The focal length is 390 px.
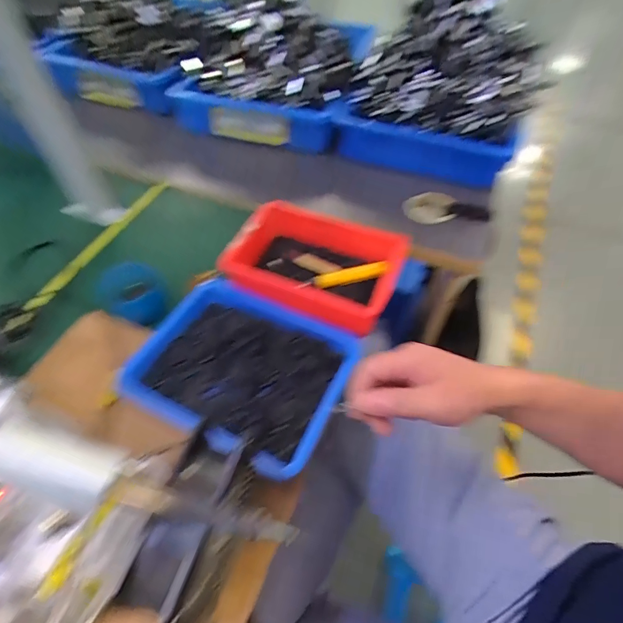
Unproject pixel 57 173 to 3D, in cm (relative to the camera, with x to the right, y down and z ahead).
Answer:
(-35.4, -19.2, 54.7)

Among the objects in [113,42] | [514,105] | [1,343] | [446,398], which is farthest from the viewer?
[113,42]

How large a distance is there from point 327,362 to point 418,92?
1.535ft

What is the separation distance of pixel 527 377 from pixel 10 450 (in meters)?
0.379

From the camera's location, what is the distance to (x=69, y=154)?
1.728ft

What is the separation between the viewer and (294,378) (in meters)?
0.428

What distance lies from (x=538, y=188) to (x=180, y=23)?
1.679 metres

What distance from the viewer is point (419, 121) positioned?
622mm

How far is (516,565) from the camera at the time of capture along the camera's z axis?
0.449 meters

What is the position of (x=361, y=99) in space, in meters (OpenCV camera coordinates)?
(0.087, -0.372, 0.692)

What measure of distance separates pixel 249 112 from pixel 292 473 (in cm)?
61.2

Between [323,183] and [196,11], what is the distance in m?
0.394

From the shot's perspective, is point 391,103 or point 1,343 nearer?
point 1,343

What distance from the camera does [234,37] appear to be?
2.125ft

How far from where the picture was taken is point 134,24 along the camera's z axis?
0.722 metres

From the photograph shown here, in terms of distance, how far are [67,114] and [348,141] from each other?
1.307 feet

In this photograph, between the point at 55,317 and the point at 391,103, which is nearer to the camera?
the point at 55,317

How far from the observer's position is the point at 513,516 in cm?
47.7

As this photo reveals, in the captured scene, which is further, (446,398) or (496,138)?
(496,138)

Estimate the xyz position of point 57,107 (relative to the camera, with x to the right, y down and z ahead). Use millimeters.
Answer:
(-312, -250, 483)

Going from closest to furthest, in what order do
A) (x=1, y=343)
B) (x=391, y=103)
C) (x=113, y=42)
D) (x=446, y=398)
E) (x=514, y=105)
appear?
(x=446, y=398) < (x=1, y=343) < (x=514, y=105) < (x=391, y=103) < (x=113, y=42)

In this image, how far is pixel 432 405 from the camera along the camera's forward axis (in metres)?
0.322

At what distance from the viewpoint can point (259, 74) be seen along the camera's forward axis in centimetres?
69.3
